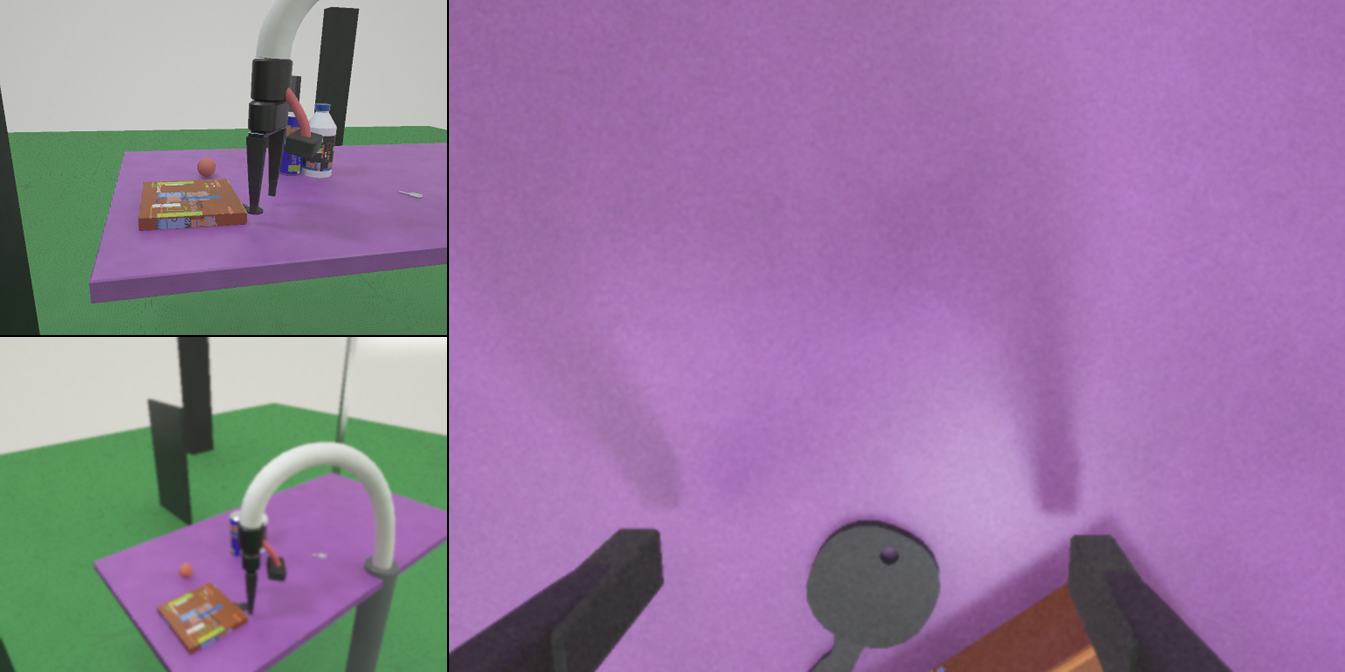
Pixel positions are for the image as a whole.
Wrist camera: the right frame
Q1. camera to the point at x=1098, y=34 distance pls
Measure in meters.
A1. About 0.102 meters.

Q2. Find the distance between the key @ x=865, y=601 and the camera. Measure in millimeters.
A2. About 118 millimeters.

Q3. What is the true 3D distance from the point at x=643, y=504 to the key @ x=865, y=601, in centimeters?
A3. About 5.2 centimeters.

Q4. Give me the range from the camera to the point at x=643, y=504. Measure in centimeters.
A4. About 12.0 centimeters.

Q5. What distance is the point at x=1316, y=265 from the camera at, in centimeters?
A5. About 10.6 centimeters.

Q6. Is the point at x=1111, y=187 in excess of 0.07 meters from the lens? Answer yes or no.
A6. Yes.

